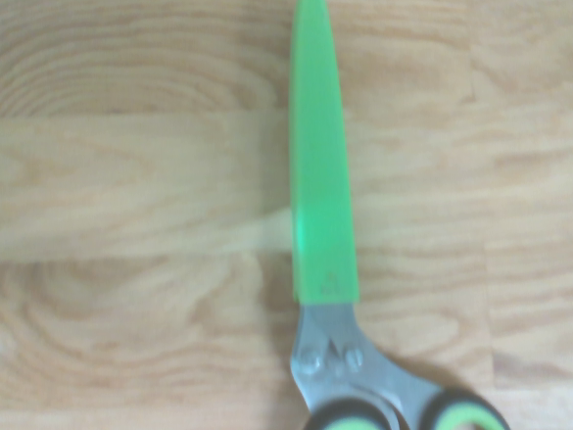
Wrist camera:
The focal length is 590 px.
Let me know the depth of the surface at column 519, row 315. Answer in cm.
21.1 cm, roughly.

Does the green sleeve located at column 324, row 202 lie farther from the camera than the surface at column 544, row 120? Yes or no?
no

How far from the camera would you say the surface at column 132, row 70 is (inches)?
Close to 8.4 in.

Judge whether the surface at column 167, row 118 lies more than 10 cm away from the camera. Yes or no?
yes

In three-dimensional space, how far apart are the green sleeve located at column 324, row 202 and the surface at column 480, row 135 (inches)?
Close to 2.7 in.

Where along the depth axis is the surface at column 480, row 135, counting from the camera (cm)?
That's 21.6 cm.

